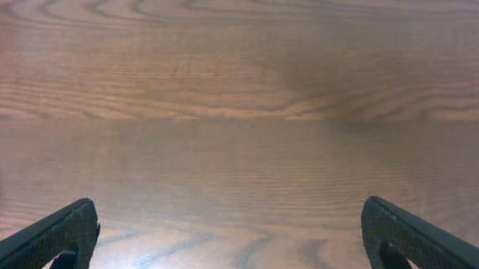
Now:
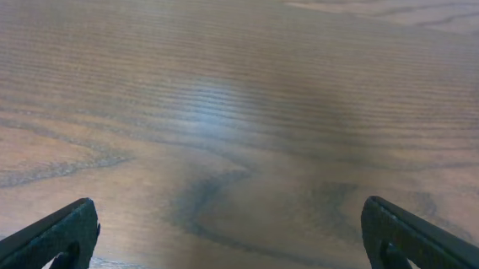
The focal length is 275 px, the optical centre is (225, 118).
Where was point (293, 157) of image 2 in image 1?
[292, 227]
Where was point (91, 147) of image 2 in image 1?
[194, 232]
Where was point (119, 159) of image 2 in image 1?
[208, 237]
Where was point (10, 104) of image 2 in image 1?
[153, 214]
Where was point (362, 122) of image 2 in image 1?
[331, 201]
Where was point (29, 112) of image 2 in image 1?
[162, 217]
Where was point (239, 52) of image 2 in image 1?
[259, 163]
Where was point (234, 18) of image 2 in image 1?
[254, 138]
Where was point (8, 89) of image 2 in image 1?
[150, 206]
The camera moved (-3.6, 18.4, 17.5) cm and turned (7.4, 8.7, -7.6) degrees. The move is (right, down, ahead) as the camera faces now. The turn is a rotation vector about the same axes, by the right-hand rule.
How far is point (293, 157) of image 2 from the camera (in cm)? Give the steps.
In image 1: (292, 227)
Lens distortion: small
Without the rotation = (292, 227) rotated by (-7.4, -8.7, 7.6) degrees = (234, 273)
Disparity in y = 273 - 157 = 116 px
Pixels from centre = 273 - 118 = 155 px
Depth = (focal length · move down - pixels from centre · move ahead) / disparity = (275 · 18.4 - 155 · 17.5) / 116 = (5060 - 2712.5) / 116 = 2347.5 / 116 = 20.2 cm
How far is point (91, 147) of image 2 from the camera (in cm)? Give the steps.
In image 1: (194, 232)
Lens distortion: small
Without the rotation = (194, 232) rotated by (-7.4, -8.7, 7.6) degrees = (128, 272)
Disparity in y = 272 - 147 = 125 px
Pixels from centre = 272 - 118 = 154 px
Depth = (focal length · move down - pixels from centre · move ahead) / disparity = (275 · 18.4 - 154 · 17.5) / 125 = (5060 - 2695) / 125 = 2365 / 125 = 18.9 cm
